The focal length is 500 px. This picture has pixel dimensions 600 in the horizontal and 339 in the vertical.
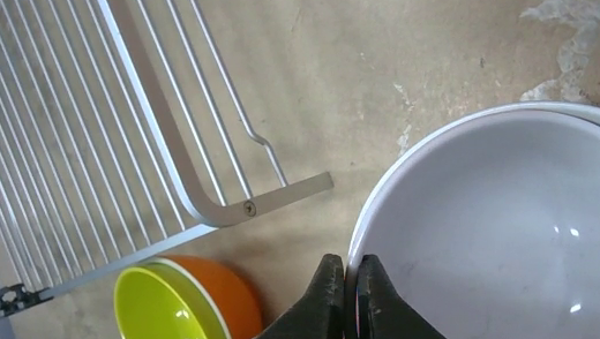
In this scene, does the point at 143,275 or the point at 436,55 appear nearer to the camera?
the point at 436,55

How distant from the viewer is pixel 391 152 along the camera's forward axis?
27.0cm

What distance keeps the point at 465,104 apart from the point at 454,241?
0.11 meters

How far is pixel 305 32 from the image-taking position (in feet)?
0.96

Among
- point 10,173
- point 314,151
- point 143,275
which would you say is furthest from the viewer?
point 10,173

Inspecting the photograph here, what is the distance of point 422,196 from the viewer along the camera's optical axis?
14.5cm

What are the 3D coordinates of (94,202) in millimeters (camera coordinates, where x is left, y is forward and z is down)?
(191, 492, 32)

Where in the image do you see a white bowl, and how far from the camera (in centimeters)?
[540, 239], 14.8 centimeters

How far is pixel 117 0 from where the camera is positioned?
0.800ft

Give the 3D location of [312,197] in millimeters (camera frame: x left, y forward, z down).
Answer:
(-8, 314, 18)

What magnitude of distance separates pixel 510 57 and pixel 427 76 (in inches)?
1.66

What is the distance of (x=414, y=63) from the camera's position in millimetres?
252

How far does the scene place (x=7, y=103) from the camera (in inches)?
22.39

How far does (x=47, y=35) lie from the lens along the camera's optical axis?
472mm

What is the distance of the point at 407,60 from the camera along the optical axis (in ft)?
0.83

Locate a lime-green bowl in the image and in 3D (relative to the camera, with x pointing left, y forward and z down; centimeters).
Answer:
(154,314), at (10.8, 38.1, 10.9)

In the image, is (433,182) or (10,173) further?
(10,173)

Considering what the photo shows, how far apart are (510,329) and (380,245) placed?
55 mm

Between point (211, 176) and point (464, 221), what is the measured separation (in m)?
0.25
